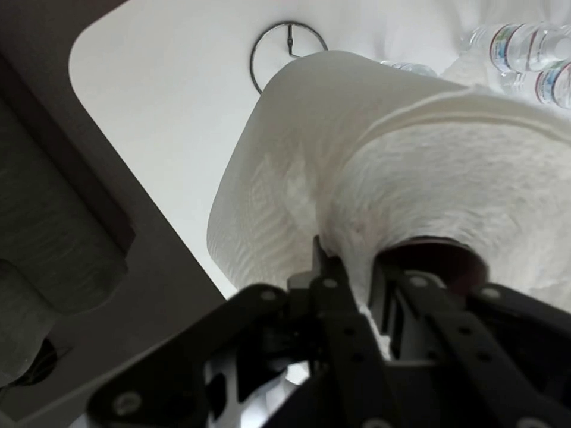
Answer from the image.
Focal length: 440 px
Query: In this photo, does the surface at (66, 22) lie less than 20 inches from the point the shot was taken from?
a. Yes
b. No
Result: b. No
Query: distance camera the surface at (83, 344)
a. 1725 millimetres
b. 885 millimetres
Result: a. 1725 millimetres
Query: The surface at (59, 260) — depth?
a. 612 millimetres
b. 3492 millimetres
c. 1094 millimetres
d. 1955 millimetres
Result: c. 1094 millimetres
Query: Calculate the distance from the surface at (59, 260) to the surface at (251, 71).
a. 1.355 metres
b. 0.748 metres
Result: b. 0.748 metres
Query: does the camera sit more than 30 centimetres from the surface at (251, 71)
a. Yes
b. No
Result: a. Yes
